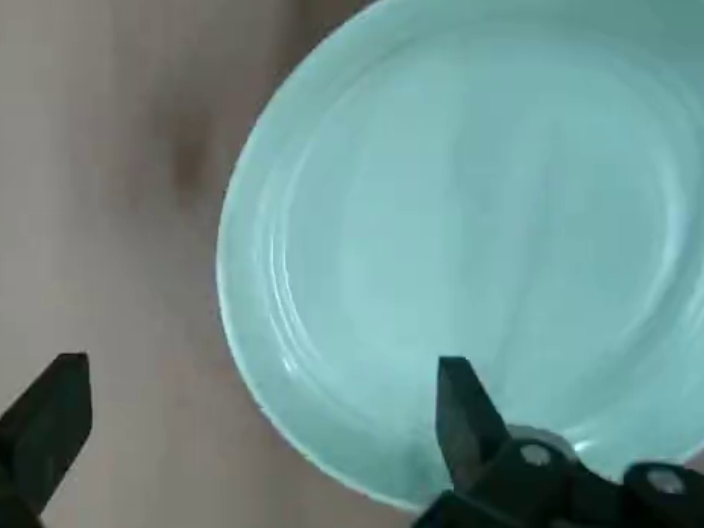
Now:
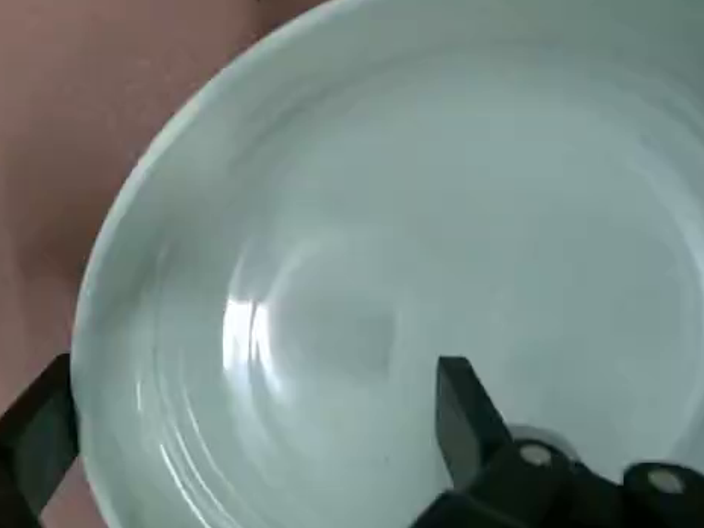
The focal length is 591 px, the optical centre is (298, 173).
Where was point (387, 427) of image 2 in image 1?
[528, 307]
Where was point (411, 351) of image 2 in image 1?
[553, 251]
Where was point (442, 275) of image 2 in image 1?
[583, 196]
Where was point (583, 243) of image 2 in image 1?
[686, 180]
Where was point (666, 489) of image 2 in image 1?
on the gripper
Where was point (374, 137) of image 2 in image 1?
[549, 90]
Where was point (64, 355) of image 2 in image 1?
on the gripper
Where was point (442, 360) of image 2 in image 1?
on the gripper
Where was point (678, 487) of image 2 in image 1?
on the gripper
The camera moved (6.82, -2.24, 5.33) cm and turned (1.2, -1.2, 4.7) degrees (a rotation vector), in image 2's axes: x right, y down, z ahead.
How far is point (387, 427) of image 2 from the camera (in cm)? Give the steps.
Same point in image 1: (528, 307)
Lens distortion: small
With the camera's turn undone = (528, 307) rotated by (-1.2, 1.2, -4.7) degrees = (554, 301)
Shift in x = 554 - 387 = 167 px
Pixels from centre = 554 - 298 = 256 px
Depth = (focal length × move right - pixels from centre × move ahead) / shift = (591 × 6.82 - 256 × 5.33) / 167 = (4030.62 - 1364.48) / 167 = 2666.14 / 167 = 16.0 cm
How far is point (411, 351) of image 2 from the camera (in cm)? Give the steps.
Same point in image 1: (553, 251)
Lens distortion: small
With the camera's turn undone = (553, 251) rotated by (-1.2, 1.2, -4.7) degrees = (575, 242)
Shift in x = 575 - 411 = 164 px
Pixels from centre = 575 - 298 = 277 px
Depth = (focal length × move right - pixels from centre × move ahead) / shift = (591 × 6.82 - 277 × 5.33) / 164 = (4030.62 - 1476.41) / 164 = 2554.21 / 164 = 15.6 cm
